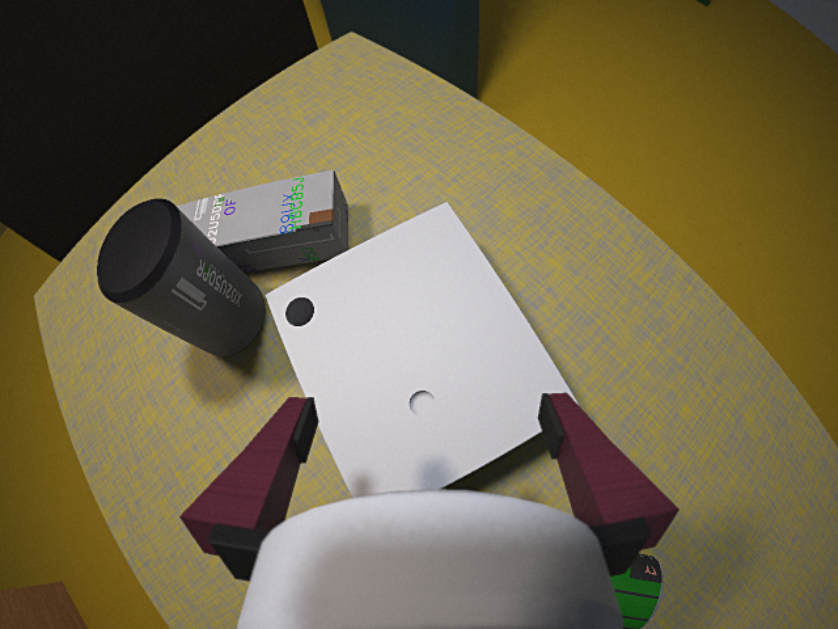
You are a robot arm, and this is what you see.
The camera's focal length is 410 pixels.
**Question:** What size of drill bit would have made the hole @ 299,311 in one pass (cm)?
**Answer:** ~1.9 centimeters

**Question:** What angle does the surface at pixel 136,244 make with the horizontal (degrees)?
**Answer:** ~0°

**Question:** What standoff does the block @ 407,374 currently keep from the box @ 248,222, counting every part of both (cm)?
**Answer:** ~2.7 centimeters

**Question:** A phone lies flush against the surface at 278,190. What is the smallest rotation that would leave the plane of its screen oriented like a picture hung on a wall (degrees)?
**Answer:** ~90°

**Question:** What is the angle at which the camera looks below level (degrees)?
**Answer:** ~70°

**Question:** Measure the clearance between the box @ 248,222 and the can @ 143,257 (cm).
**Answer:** ~0.4 centimeters

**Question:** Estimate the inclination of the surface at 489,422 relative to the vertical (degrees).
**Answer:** ~90°

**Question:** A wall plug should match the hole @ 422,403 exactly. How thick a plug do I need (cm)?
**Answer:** ~1.4 centimeters

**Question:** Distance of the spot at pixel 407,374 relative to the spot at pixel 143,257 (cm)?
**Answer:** ~15.8 centimeters

